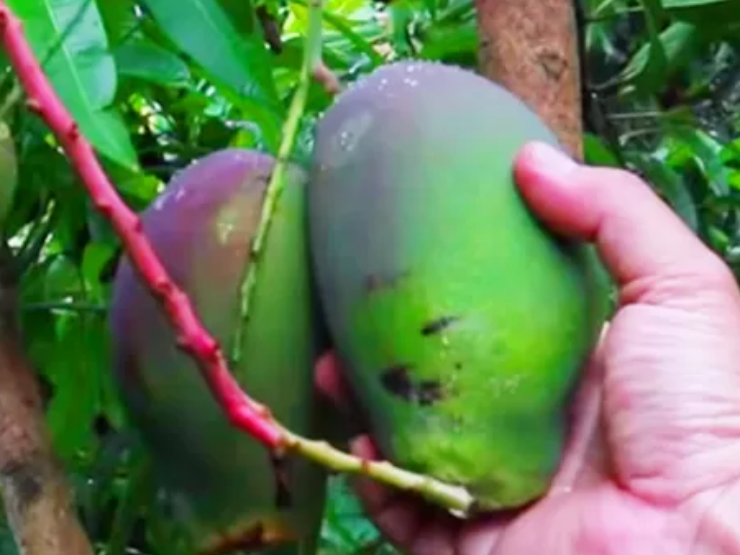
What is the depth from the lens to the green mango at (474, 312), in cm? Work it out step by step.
Opposite edges: (381, 67), (536, 498)
Actual size parallel to the image plane ~ 15.1 cm
Apparent size = sqrt((536 - 381)**2 + (498 - 67)**2) = 458 px
Focal length ~ 1490 px
Depth = focal length * actual size / apparent size = 1490 * 15.1 / 458 = 49.1 cm
